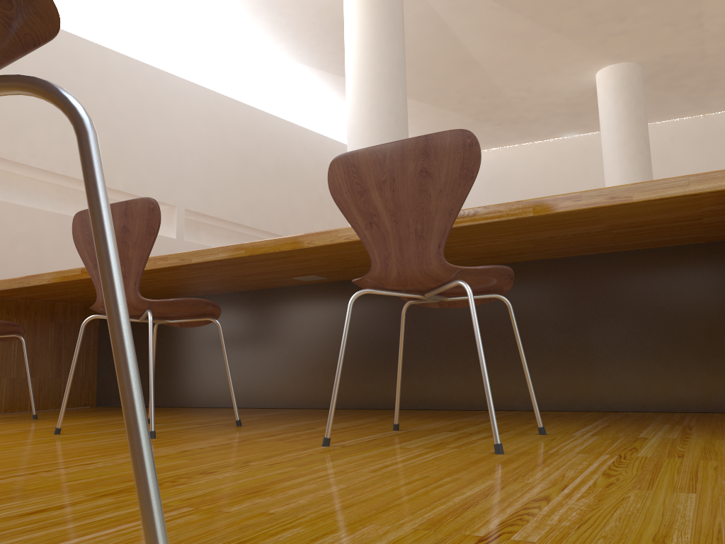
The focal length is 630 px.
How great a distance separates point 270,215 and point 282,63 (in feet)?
4.76

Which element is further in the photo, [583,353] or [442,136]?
[583,353]

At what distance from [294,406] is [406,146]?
5.62ft

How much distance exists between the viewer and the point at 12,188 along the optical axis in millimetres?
4013

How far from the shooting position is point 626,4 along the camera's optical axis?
5.13 meters

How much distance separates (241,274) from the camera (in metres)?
2.53

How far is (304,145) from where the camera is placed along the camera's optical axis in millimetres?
6659

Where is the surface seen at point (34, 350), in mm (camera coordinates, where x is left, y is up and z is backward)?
(1669, -398, -3193)

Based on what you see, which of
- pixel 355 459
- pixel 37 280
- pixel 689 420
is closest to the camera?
pixel 355 459

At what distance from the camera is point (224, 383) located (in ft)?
9.99

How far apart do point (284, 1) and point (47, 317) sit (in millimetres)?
3131

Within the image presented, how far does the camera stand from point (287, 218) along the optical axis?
626 cm

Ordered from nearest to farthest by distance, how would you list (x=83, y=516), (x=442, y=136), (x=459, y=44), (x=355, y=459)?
(x=83, y=516) → (x=355, y=459) → (x=442, y=136) → (x=459, y=44)

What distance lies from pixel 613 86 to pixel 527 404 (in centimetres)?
470

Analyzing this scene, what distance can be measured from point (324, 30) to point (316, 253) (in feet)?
12.8

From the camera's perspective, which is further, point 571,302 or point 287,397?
point 287,397

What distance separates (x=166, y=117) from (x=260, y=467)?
170 inches

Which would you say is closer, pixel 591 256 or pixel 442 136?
pixel 442 136

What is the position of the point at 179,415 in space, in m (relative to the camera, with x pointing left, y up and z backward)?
(0.76, -0.59, -2.60)

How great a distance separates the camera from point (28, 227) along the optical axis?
3.85 m

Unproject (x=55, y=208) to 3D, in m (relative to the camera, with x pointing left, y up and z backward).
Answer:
(2.09, 0.43, -4.27)

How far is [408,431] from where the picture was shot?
173cm

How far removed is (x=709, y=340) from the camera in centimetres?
206
